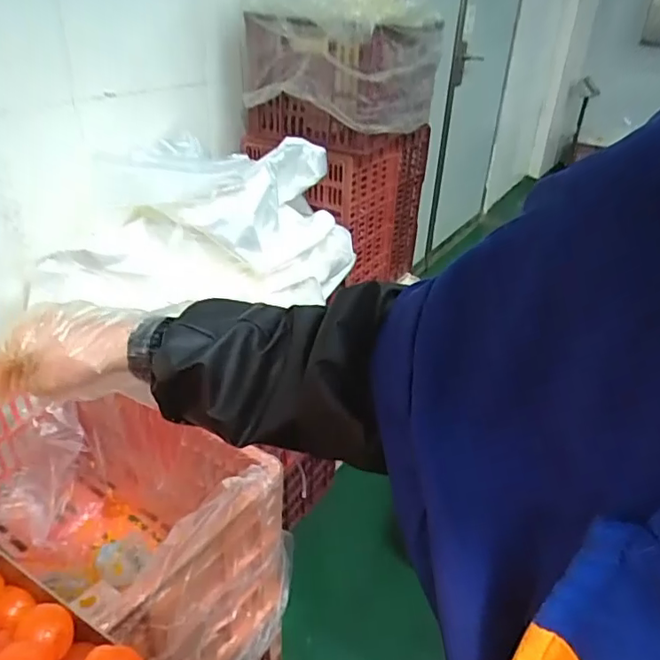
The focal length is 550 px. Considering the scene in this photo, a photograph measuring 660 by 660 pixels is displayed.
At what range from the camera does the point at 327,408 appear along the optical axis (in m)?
0.343

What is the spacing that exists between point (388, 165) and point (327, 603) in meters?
0.981

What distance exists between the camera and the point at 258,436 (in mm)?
375

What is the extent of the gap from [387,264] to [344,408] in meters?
1.206

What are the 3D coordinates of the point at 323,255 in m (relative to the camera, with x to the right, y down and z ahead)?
(-0.013, -0.139, 1.044)

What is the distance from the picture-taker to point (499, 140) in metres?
2.706

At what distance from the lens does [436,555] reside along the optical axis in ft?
0.920

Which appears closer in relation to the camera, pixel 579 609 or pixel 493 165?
pixel 579 609

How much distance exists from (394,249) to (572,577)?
141.9 cm

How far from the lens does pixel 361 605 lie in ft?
3.975

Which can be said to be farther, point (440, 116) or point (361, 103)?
point (440, 116)

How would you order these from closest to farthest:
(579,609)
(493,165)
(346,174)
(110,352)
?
(579,609)
(110,352)
(346,174)
(493,165)

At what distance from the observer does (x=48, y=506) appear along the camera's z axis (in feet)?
2.816

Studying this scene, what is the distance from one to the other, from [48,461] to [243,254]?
450 millimetres

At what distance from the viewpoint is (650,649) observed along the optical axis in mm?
171

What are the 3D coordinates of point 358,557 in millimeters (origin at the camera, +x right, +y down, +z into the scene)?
(65, 510, 1244)

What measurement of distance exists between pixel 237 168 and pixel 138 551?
2.150 ft

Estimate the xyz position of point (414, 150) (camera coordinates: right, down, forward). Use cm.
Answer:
(21.8, -46.2, 142.5)

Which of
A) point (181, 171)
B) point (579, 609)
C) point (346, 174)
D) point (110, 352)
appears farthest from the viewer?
point (346, 174)

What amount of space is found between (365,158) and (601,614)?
107.3 centimetres

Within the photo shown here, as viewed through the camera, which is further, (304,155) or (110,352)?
(304,155)

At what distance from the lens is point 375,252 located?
1.388m

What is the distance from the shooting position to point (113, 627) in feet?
1.600
